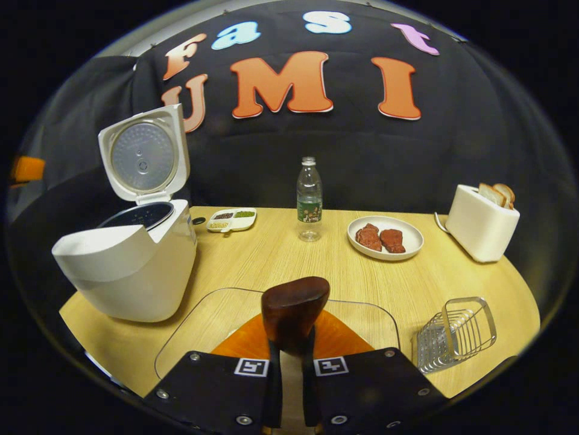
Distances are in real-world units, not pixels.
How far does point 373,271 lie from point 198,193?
0.778 metres

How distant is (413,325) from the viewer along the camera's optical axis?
0.201 meters

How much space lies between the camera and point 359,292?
0.294 metres

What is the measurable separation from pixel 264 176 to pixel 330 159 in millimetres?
252

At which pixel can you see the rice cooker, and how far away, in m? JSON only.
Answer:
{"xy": [128, 265], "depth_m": 0.168}

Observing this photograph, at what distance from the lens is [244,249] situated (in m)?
0.469

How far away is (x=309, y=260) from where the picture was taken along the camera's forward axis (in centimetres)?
40.5

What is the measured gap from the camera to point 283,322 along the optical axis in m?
0.078

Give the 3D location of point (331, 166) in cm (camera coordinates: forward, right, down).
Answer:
(63.9, 14.6, -20.1)

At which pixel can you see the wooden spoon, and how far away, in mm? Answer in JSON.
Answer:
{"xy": [294, 312], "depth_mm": 77}

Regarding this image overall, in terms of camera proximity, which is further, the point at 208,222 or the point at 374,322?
the point at 208,222

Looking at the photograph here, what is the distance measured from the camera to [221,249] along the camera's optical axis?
0.474 m

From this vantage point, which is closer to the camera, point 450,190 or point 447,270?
point 447,270

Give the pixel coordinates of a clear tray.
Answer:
[203,321]

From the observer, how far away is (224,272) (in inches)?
14.92

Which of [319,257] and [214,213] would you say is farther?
[214,213]

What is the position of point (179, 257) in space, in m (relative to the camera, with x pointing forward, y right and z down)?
(0.291, -0.192, 0.079)

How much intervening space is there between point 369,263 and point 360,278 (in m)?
0.060

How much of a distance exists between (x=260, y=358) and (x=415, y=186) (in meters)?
0.748

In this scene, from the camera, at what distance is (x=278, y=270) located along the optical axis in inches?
14.81
